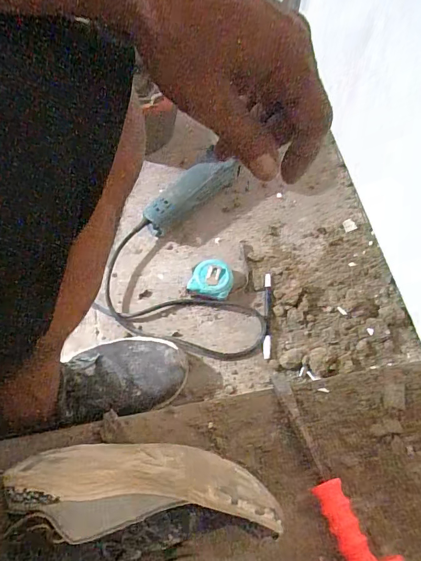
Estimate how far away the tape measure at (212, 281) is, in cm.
66.2
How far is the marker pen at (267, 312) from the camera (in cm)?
65.9
